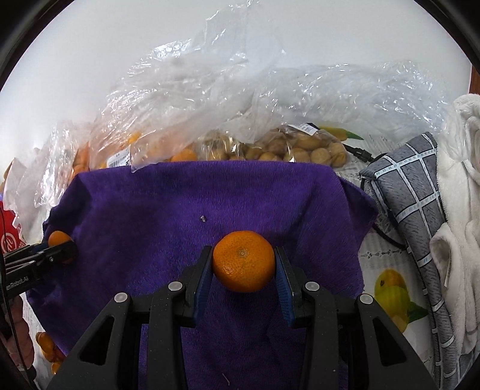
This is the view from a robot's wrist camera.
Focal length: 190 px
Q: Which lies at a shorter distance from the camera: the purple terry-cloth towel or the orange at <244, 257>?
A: The orange
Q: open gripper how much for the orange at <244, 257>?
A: 3.6 centimetres
